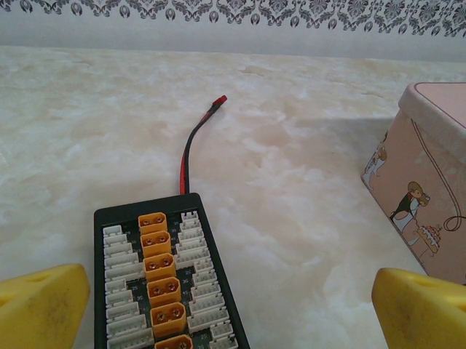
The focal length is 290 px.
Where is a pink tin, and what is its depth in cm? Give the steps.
Pixel: (415, 172)
Edge pixels: (413, 84), (413, 254)
Span in pixels = 254 - 84 = 170 px
True span ≈ 11.5 cm
Distance from the camera = focal length × true span / span in pixels = 290 × 11.5 / 170 = 19.6 cm
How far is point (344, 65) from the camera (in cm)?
42.7
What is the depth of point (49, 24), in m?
0.378
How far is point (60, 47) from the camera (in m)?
0.400
